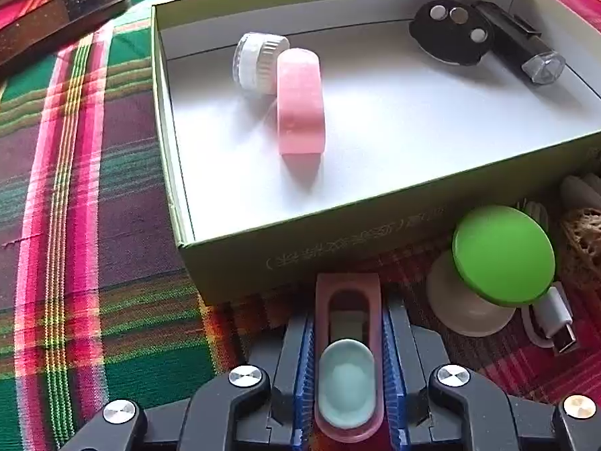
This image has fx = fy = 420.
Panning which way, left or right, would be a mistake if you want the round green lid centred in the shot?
left
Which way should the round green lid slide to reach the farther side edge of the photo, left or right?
left
